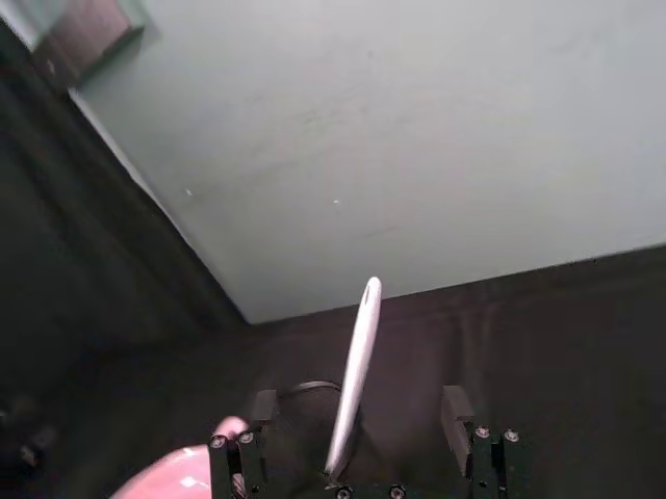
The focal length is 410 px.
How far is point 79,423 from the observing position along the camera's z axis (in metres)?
0.631

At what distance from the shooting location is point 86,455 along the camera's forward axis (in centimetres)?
54.4

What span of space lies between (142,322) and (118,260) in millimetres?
160

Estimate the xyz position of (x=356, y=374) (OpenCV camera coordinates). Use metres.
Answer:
(0.013, 0.068, 0.221)

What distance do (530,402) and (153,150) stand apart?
0.862m

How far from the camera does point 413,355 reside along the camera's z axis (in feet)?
1.358

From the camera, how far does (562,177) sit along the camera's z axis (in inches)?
25.97

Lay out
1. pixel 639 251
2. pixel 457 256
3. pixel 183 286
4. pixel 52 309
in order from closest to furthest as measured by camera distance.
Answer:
1. pixel 639 251
2. pixel 457 256
3. pixel 52 309
4. pixel 183 286

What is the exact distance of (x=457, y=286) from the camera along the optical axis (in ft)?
1.514

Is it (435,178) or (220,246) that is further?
(220,246)

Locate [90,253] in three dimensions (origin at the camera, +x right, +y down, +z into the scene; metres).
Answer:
(-0.537, 0.007, 0.902)

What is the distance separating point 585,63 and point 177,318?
97.3 cm

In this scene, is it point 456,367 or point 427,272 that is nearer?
point 456,367

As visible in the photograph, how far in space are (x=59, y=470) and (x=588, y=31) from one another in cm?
92.6

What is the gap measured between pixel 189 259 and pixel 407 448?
77.7 centimetres

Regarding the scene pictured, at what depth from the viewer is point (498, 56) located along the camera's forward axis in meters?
0.594

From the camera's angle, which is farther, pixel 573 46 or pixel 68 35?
pixel 68 35

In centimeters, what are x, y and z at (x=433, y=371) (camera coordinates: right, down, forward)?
(9.5, 11.5, 38.6)

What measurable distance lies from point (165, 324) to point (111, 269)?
0.185 m

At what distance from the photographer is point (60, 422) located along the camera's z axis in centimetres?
66.8

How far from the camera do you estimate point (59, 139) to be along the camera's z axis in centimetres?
84.7

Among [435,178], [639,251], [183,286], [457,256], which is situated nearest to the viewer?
[639,251]

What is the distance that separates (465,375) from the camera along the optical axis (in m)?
0.365
